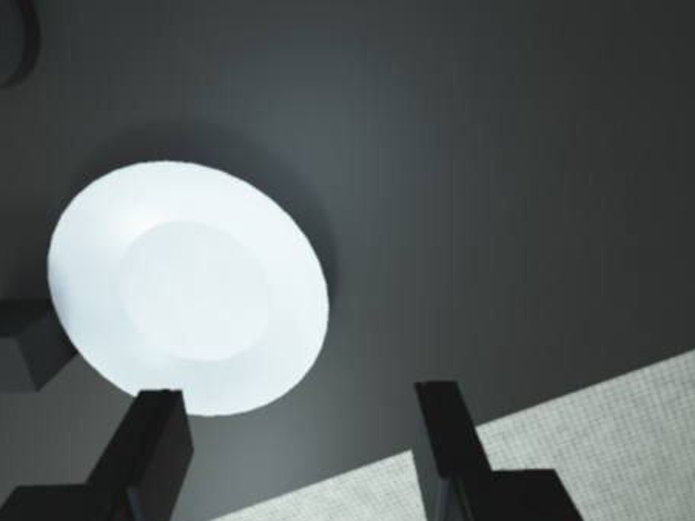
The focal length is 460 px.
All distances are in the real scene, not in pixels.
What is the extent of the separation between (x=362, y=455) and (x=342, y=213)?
252mm

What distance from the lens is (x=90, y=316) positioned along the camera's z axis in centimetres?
39.3

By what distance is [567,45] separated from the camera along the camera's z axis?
312mm

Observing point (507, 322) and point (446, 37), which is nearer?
point (446, 37)

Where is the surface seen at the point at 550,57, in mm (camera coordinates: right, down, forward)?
(138, -137, 315)

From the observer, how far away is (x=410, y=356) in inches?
16.11

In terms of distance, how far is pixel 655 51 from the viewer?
0.311 m

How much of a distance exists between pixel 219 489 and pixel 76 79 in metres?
0.410

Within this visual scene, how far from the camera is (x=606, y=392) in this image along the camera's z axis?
4.845 feet

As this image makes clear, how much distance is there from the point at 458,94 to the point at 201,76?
0.184 meters

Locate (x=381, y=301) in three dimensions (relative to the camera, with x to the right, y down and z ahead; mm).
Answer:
(29, 35, 390)

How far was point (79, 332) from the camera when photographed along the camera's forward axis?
0.394 metres

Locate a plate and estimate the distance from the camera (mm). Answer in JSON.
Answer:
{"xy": [188, 287], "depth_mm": 389}

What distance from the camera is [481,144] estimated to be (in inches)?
13.31

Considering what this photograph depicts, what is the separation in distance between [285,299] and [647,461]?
1747 mm

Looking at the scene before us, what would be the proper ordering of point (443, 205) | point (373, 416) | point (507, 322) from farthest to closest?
1. point (373, 416)
2. point (507, 322)
3. point (443, 205)

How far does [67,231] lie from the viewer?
1.177ft

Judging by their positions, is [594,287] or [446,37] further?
[594,287]

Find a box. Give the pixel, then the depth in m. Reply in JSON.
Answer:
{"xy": [8, 347], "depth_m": 0.345}
